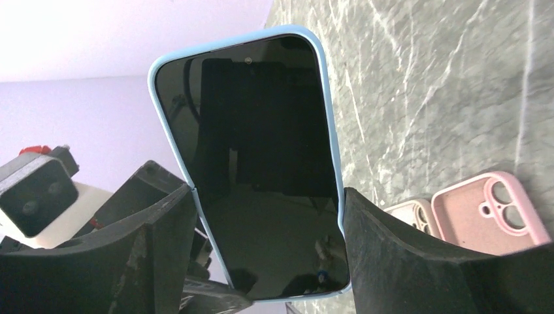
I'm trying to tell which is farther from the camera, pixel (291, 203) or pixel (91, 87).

pixel (91, 87)

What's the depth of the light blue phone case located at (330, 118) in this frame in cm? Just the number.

11.6

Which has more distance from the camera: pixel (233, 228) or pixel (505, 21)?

pixel (505, 21)

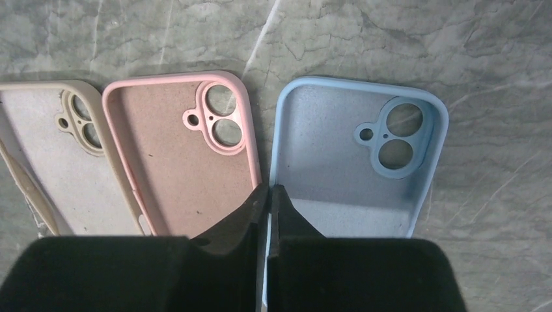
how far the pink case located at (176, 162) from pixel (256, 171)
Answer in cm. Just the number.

4.9

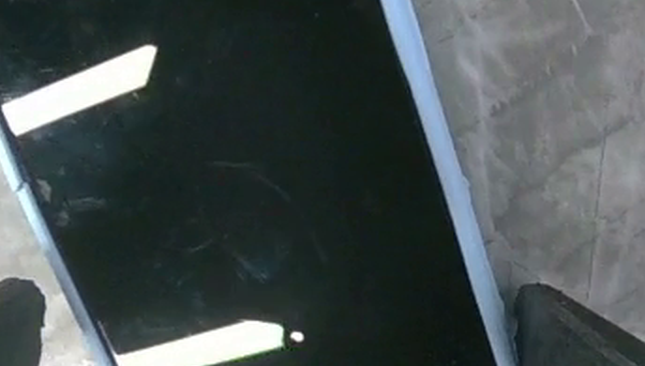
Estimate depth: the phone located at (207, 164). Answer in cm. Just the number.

14.0

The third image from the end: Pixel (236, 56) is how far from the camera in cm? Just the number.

10.7

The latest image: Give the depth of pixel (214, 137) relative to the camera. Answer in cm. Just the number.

13.9

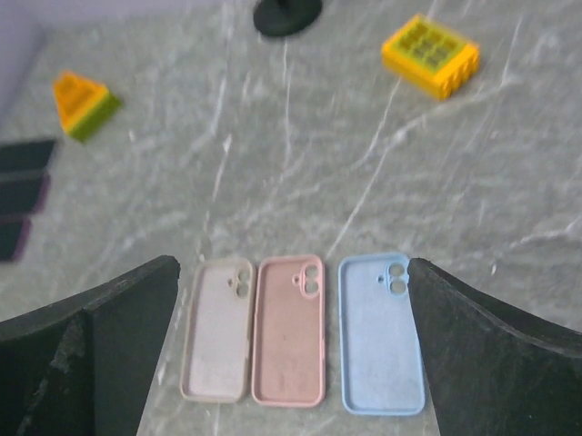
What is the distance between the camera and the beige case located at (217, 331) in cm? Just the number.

44.4

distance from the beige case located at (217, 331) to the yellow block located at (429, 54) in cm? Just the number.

40.2

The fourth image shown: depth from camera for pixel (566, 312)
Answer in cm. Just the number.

34.2

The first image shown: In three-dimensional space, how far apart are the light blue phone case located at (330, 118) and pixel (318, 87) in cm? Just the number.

1.3

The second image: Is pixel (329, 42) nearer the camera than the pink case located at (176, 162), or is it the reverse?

pixel (329, 42)

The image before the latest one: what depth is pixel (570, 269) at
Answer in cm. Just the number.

15.0

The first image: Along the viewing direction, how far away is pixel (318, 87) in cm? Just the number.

11.1

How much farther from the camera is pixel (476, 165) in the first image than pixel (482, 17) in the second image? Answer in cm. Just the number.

10.8

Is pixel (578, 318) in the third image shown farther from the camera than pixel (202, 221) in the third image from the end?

No

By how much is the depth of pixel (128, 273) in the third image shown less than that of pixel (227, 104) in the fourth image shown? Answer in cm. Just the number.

43.1

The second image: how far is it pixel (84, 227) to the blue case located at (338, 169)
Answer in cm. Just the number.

19.1

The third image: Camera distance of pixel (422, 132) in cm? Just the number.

13.5

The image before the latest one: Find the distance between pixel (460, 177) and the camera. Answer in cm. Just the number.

13.7

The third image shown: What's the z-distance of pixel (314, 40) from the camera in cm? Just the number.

13.2

